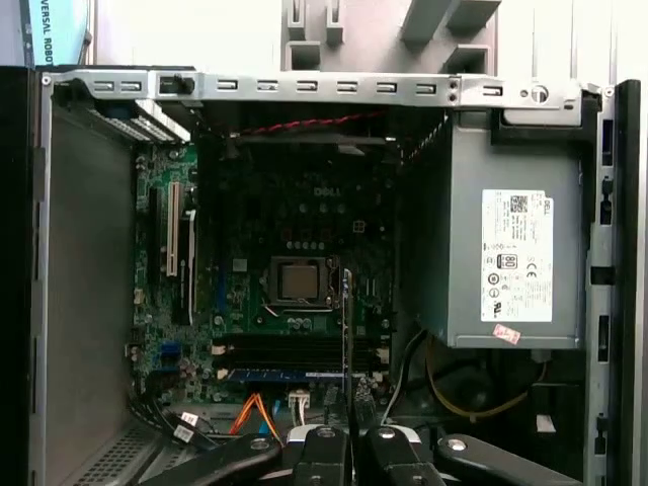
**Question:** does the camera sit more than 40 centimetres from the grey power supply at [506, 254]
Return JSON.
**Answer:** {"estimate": false}

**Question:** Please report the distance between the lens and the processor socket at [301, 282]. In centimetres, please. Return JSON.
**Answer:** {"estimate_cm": 37.2}

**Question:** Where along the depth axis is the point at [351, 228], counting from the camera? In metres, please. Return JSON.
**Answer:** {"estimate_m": 0.377}

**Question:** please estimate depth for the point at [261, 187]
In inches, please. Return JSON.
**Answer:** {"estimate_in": 14.8}

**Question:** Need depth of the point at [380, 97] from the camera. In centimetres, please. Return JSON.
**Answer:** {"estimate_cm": 22.2}

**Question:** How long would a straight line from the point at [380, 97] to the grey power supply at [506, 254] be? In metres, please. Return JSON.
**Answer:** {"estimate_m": 0.117}

